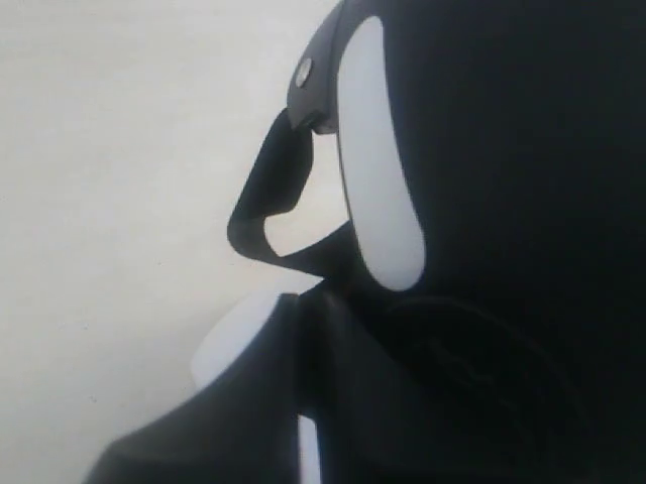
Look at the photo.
In terms of depth, which comes first from the camera: the spot at pixel (220, 331) or the spot at pixel (165, 17)?
The spot at pixel (220, 331) is the nearer one.
From where the camera stands, is the spot at pixel (83, 331) or the spot at pixel (19, 66) closer?
The spot at pixel (83, 331) is closer to the camera.
Looking at this photo, what's the depth of the spot at pixel (296, 311)?
Close to 11 cm.
Depth order question: does the spot at pixel (184, 123) come after the spot at pixel (47, 440) going away from the camera? Return a boolean.
True
